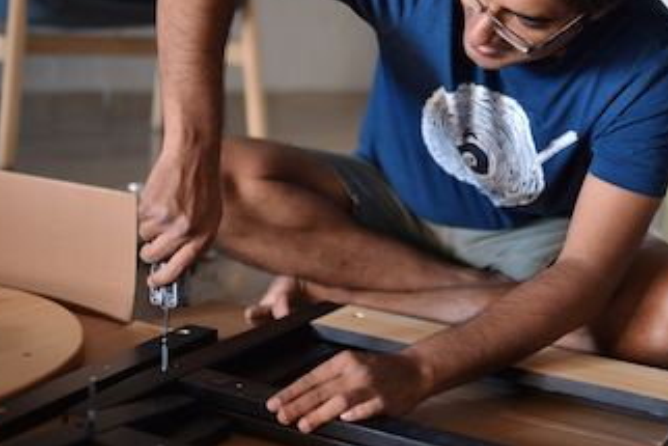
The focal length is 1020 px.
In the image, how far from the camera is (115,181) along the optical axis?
2.37m

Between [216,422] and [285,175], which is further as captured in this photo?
[285,175]

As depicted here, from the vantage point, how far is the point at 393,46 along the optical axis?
126cm

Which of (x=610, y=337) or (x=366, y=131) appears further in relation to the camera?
(x=366, y=131)

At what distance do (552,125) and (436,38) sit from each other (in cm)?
17

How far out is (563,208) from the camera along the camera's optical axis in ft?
4.47

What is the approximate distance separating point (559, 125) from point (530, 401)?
1.07 ft

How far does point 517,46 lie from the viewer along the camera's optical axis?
101 cm

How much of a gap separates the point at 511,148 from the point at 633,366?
30 centimetres

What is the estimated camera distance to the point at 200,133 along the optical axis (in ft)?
3.35

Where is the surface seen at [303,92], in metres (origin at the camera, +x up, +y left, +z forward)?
(0.54, 0.12, 4.22)

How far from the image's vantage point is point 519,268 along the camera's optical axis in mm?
1366

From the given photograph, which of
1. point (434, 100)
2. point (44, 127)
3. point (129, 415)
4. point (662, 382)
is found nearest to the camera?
point (129, 415)

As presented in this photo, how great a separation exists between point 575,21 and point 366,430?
0.45 metres

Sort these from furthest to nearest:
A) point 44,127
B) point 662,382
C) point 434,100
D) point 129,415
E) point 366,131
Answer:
point 44,127, point 366,131, point 434,100, point 662,382, point 129,415

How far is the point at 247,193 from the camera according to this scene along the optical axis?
141cm

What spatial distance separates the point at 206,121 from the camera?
3.39 ft

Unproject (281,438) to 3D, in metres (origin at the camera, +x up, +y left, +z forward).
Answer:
(-0.19, 0.05, 0.94)

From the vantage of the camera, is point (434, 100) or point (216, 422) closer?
point (216, 422)

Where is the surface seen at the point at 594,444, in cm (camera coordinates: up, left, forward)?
(-22, -25, 99)

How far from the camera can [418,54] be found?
1.23 m

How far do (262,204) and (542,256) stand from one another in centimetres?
39

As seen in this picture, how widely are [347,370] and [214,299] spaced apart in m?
0.65
